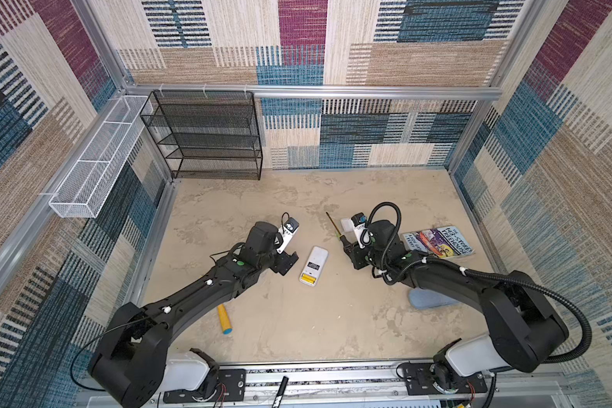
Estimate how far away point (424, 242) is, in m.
0.986
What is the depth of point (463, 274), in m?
0.540
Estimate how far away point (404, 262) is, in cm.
66.1
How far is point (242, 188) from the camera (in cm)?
118.2
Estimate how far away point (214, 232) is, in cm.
105.4
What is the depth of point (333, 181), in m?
1.204
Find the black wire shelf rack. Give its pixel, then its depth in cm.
(199, 135), 113.0 cm
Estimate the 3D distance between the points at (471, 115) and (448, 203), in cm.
33.3
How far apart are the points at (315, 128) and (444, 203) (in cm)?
57.8
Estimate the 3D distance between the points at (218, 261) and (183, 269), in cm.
41.3
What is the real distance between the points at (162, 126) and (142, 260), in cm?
49.0
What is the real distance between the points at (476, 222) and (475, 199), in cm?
8.7
